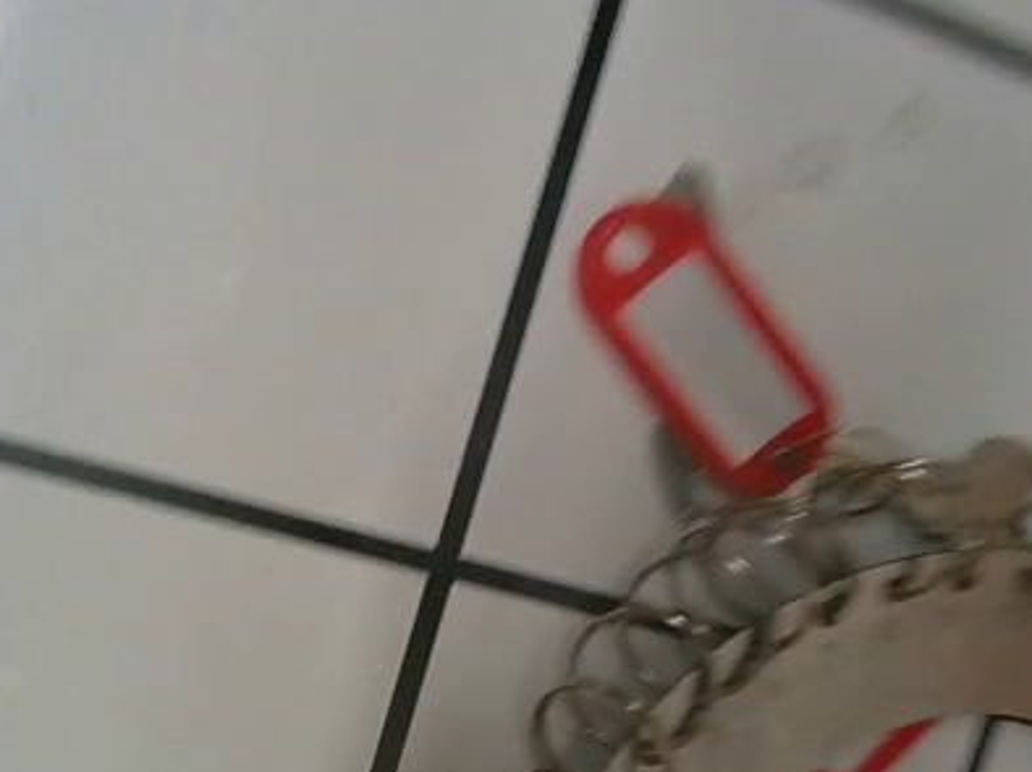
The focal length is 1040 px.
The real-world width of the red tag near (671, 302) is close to 23 millimetres.
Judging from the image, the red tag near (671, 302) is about 50 millimetres long.
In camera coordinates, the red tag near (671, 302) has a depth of 154 millimetres.
